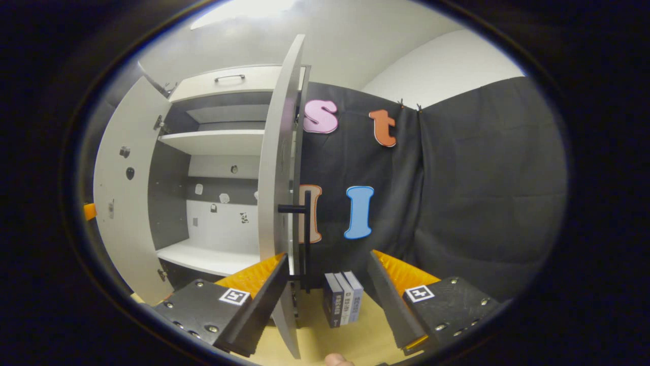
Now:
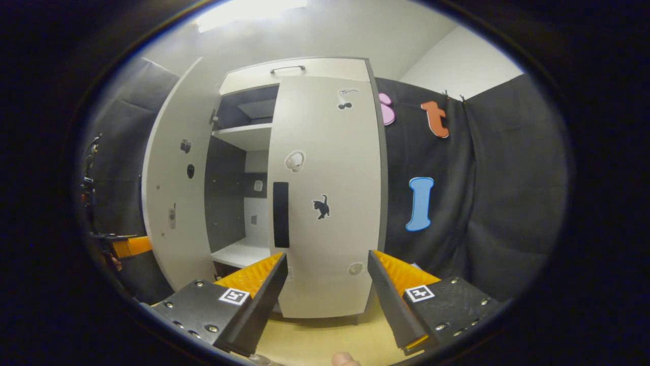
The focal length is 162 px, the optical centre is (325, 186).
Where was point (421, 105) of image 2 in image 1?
[369, 114]
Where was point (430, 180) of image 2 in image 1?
[370, 189]
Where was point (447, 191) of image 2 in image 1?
[389, 200]
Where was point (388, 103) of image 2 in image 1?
[333, 111]
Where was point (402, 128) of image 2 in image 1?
[344, 137]
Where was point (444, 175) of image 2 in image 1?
[386, 184]
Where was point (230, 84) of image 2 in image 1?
[181, 91]
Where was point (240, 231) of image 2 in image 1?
[183, 232]
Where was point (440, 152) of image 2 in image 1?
[383, 161]
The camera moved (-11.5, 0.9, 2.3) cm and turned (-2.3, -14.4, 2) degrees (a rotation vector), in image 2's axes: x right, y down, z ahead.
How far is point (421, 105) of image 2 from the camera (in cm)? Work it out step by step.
Same point in image 1: (369, 114)
Lens distortion: too large to triangulate
Depth ≈ 70.4 cm
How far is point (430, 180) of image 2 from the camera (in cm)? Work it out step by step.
Same point in image 1: (370, 189)
Lens distortion: too large to triangulate
Depth ≈ 72.8 cm
